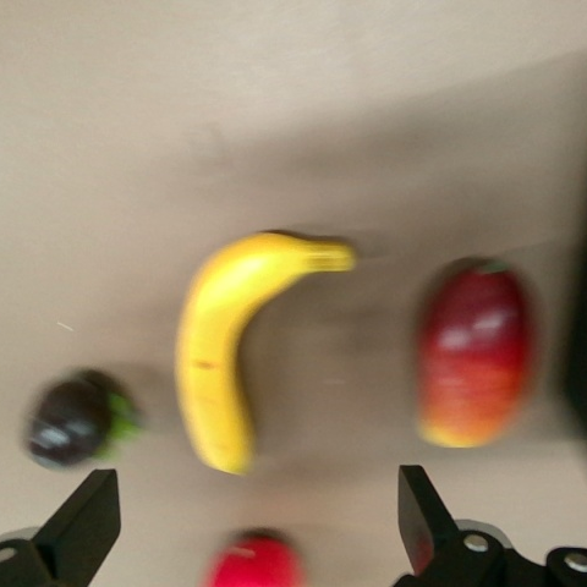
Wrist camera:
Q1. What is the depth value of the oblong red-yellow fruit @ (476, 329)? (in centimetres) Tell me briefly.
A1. In this image, the depth of the oblong red-yellow fruit @ (476, 329) is roughly 24.7 cm.

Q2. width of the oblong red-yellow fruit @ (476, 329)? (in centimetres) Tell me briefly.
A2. For the oblong red-yellow fruit @ (476, 329), the width is 5.9 cm.

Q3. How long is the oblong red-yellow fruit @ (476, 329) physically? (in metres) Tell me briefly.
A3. Judging from the image, the oblong red-yellow fruit @ (476, 329) is about 0.108 m long.

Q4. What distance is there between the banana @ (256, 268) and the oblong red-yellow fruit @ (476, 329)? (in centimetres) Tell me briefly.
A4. Straight-line distance, the banana @ (256, 268) to the oblong red-yellow fruit @ (476, 329): 12.2 cm.

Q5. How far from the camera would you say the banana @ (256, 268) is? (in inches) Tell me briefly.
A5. Looking through the camera, the banana @ (256, 268) is about 10.5 in away.

